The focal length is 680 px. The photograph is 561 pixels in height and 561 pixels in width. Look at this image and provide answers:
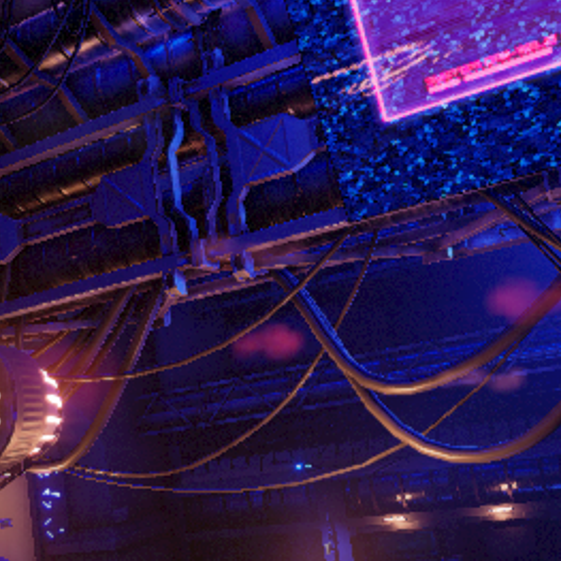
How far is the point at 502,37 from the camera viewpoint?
673 cm

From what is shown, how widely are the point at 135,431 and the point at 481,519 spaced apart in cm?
1839

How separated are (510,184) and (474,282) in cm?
3487

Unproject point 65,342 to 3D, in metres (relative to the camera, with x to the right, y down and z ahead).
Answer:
(-9.95, 3.10, 34.44)

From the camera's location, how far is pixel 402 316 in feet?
141

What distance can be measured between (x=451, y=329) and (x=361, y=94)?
3547 centimetres

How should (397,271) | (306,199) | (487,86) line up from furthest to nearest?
1. (397,271)
2. (306,199)
3. (487,86)

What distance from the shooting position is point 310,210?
8.94 meters

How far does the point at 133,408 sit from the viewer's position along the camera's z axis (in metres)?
37.1

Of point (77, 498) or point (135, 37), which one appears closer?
point (135, 37)

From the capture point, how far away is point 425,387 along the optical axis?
26.5 ft

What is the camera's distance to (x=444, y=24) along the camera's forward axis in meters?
6.97

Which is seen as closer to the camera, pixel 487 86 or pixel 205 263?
pixel 487 86

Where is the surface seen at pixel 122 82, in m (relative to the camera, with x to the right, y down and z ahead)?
(-2.29, -2.99, 11.16)

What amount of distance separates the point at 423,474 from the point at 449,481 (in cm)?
135

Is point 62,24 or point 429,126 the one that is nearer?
point 429,126

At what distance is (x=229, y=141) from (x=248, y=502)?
94.9ft

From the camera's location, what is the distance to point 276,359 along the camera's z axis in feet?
126

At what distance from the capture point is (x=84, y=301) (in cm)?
1138

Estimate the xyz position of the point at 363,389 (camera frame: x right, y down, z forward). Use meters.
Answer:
(1.12, 1.43, 8.70)

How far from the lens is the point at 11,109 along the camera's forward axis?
487 inches

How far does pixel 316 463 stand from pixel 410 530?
216 inches

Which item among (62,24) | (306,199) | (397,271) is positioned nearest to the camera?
(306,199)
